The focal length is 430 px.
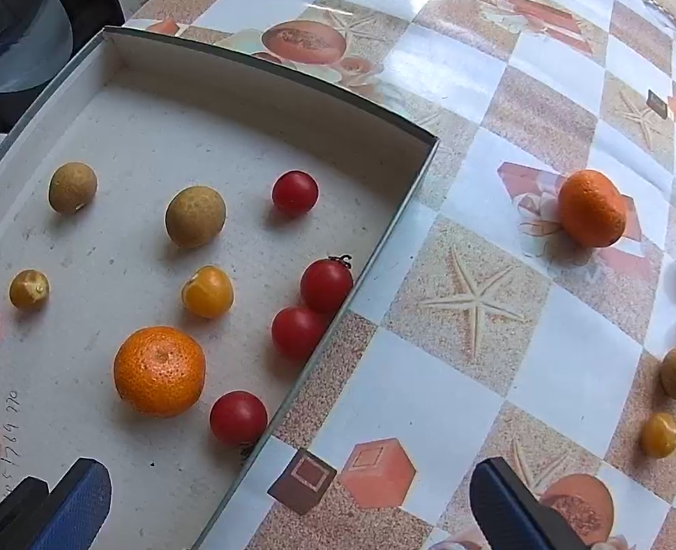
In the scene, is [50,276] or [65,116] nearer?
[50,276]

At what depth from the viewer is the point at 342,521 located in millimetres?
161

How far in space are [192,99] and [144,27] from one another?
4.08 inches

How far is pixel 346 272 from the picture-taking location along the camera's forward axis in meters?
0.175

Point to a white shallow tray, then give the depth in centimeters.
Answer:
(411, 137), 18.5 centimeters

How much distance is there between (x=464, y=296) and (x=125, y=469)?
0.174 metres

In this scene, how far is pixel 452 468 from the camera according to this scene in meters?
0.169

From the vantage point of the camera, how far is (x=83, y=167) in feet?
0.614

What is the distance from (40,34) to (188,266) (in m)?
0.791

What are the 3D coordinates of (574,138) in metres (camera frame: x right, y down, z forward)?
(0.144, -0.087, 0.224)

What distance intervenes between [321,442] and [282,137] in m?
0.151

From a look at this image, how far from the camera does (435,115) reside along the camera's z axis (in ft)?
0.735

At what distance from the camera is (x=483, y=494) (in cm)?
9.3

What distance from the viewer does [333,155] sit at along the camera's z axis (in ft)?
0.695

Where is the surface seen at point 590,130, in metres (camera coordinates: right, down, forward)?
(0.160, -0.096, 0.227)

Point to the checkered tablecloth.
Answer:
[439,353]

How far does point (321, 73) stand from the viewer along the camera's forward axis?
0.763ft

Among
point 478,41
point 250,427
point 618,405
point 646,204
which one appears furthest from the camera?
point 478,41

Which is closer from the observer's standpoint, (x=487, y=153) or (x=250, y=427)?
(x=250, y=427)
